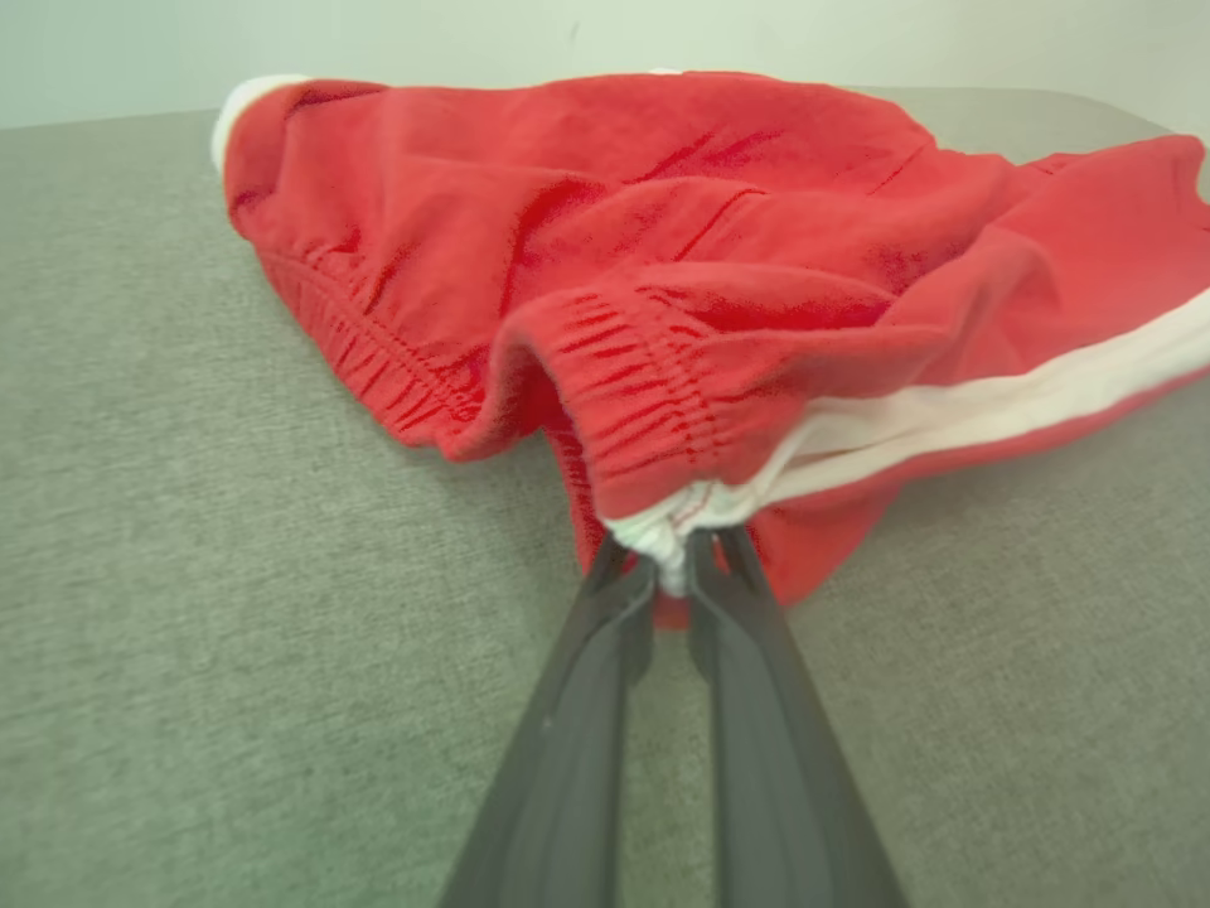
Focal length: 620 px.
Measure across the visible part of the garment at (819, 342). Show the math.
Physical size ≈ 29.0 cm
Opposite edges: (277, 293), (1193, 377)
Size in the image = √((1193 - 277)² + (377 - 293)²) = 920 px
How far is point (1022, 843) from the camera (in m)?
0.124
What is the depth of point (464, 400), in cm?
14.5
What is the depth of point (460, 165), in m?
0.165
